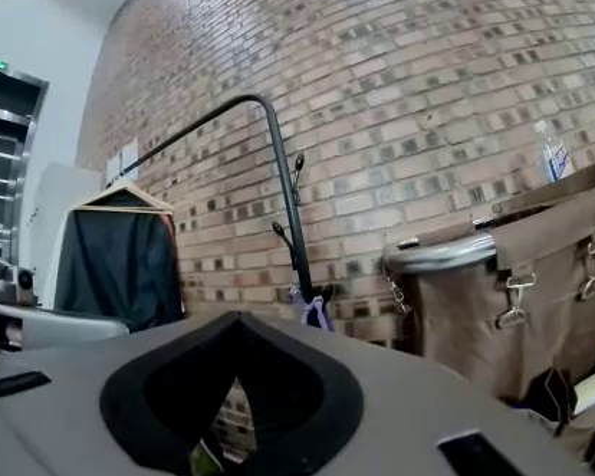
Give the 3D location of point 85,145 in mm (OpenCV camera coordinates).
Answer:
(-2186, -915, 1447)

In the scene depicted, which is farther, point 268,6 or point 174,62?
point 174,62

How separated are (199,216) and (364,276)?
2.234 feet

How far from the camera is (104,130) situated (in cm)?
127.3

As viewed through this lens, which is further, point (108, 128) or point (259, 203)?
point (108, 128)

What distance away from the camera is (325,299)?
45.9 cm

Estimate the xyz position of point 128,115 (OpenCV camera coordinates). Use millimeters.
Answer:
(-1217, -889, 1120)

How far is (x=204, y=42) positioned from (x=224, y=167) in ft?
2.848

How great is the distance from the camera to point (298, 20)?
69.2 centimetres

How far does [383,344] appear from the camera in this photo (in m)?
0.644

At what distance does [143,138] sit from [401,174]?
1.399 metres

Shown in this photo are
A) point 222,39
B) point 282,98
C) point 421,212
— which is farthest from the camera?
point 222,39

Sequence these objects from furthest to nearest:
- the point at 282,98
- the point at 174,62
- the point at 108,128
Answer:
the point at 108,128, the point at 174,62, the point at 282,98

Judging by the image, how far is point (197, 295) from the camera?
870 millimetres

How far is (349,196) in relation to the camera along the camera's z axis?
0.668 meters

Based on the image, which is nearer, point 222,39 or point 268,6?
point 268,6

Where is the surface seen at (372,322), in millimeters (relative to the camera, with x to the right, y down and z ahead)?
(228, 252, 653)

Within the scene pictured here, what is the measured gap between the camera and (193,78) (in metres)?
0.891

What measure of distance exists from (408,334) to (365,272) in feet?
0.734

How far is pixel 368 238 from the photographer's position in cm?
65.4

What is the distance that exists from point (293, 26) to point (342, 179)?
0.739 meters

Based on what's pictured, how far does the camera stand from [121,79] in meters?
1.224

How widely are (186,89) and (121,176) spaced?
1.972 ft
